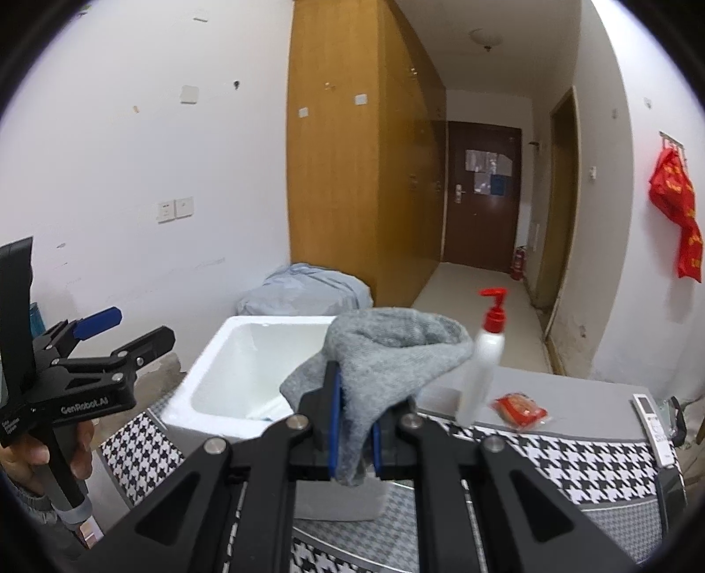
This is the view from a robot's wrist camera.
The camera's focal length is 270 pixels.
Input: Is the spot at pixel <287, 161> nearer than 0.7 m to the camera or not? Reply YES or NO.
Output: NO
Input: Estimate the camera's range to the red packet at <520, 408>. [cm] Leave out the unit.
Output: 32.5
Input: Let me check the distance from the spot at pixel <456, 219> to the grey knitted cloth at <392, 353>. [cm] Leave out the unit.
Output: 378.9
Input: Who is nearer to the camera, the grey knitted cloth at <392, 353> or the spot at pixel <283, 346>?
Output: grey knitted cloth at <392, 353>
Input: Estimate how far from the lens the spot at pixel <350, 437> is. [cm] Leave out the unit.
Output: 8.4
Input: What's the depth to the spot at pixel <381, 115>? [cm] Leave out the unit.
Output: 114.8
